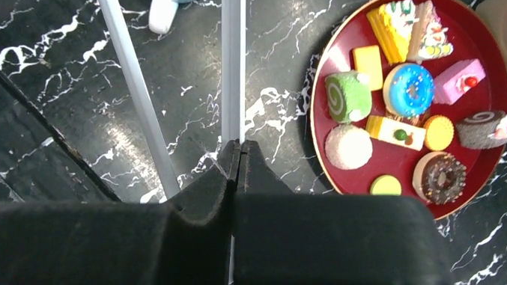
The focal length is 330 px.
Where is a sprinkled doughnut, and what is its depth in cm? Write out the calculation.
Location: (409, 83)
Edge pixels: (408, 63), (408, 116)
Span in pixels = 116 - 63 = 53 px
Actual span ~ 6.5 cm
Distance from the camera = focal length * actual span / span in pixels = 330 * 6.5 / 53 = 40.5 cm
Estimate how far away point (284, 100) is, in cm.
39.7
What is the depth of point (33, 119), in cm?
33.6
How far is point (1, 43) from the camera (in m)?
0.323
